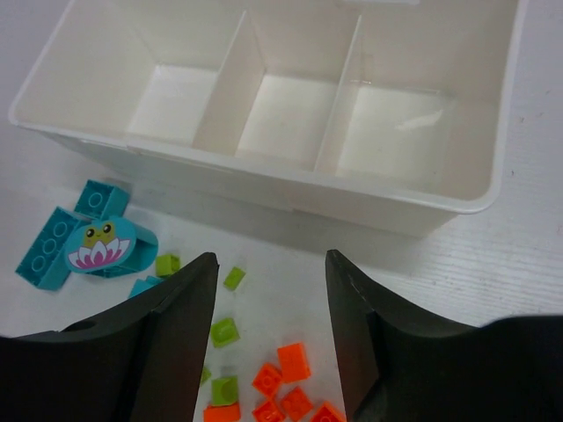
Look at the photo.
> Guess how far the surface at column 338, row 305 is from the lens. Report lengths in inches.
About 4.7 inches
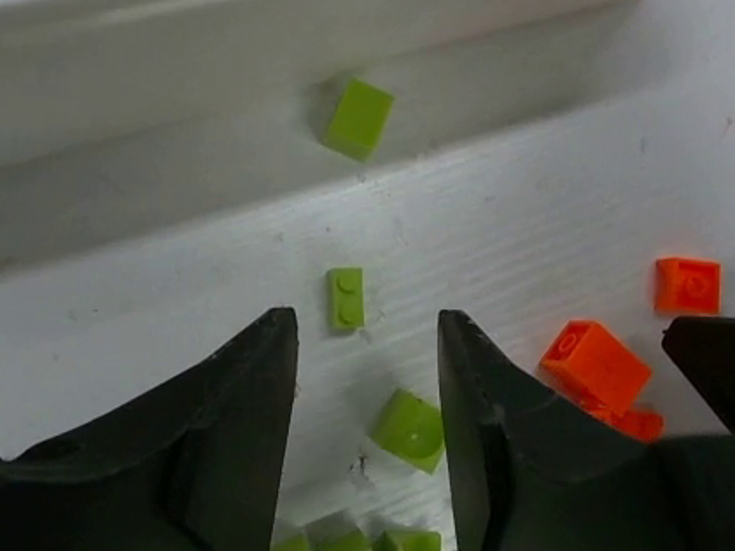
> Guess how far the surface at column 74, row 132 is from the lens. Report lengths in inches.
About 6.4 inches
